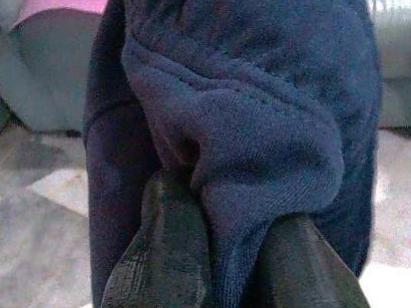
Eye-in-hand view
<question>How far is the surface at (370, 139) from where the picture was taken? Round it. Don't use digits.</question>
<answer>ten centimetres</answer>
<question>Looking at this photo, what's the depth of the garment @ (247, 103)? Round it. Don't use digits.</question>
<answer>seven centimetres</answer>
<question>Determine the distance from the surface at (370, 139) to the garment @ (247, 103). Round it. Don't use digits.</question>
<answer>four centimetres</answer>
